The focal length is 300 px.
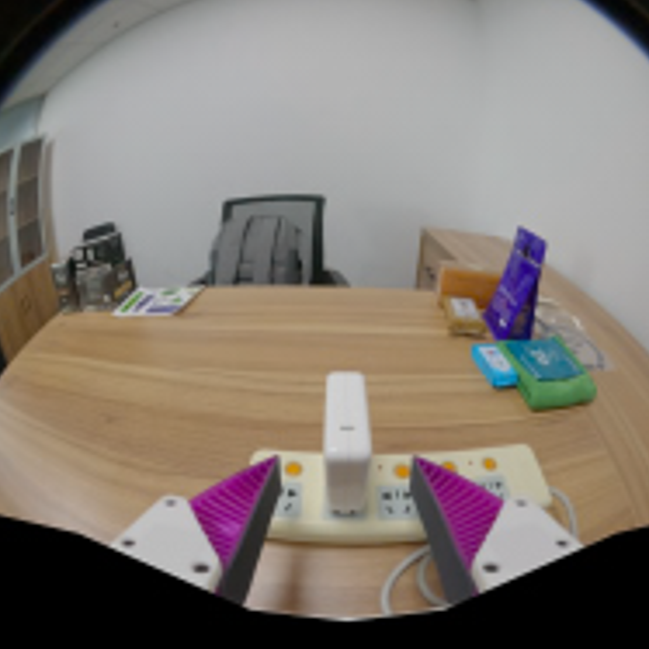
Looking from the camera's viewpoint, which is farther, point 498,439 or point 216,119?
point 216,119

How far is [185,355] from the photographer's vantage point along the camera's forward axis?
0.428 meters

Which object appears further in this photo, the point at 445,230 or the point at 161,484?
the point at 445,230

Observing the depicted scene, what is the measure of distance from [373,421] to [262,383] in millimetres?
148

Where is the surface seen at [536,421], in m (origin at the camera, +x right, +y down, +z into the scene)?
(0.265, 0.119, 0.299)

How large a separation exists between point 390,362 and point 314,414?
14.4 cm

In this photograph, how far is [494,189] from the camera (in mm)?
1309

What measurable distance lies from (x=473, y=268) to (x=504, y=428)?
349mm

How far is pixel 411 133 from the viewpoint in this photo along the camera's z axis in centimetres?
133.5

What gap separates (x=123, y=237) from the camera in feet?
5.310

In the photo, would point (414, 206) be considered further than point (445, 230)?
Yes

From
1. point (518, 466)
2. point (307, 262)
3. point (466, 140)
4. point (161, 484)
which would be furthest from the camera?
point (466, 140)

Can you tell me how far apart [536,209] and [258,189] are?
1.374 metres

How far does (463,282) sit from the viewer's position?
0.539 m

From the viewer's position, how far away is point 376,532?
0.182 m

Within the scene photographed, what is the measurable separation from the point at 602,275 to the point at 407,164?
1.128 m

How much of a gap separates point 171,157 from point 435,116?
1479 millimetres

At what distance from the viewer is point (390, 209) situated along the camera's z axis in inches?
61.30

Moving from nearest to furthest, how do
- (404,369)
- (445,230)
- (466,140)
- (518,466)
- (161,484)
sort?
1. (518,466)
2. (161,484)
3. (404,369)
4. (445,230)
5. (466,140)

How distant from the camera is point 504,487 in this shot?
0.196 m

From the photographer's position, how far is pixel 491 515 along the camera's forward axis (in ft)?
0.265

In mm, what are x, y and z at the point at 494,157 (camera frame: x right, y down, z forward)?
(877, -915, 1247)

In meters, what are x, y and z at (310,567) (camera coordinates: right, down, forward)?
(-0.015, 0.186, 0.178)
